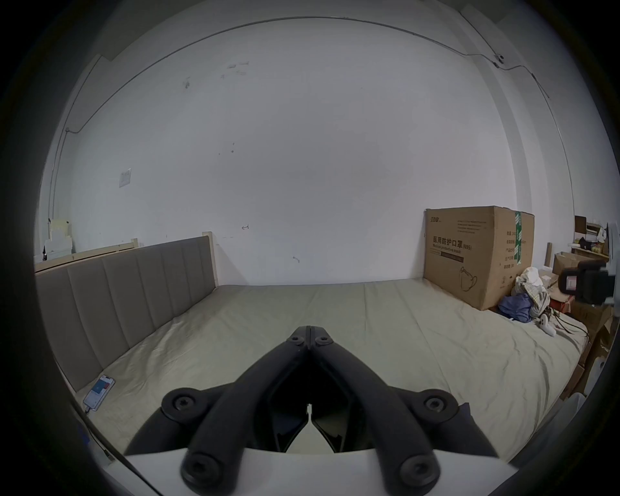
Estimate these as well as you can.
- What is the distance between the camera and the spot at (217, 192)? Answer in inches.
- ~44.9 in.
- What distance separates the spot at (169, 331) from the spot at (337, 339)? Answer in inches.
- ~26.9 in.
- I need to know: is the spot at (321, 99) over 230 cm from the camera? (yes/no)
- No.
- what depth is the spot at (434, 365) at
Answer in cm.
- ~38.3 cm.
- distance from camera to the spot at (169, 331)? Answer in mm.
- ~562 mm.
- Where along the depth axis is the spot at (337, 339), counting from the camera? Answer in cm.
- ~58.3 cm.
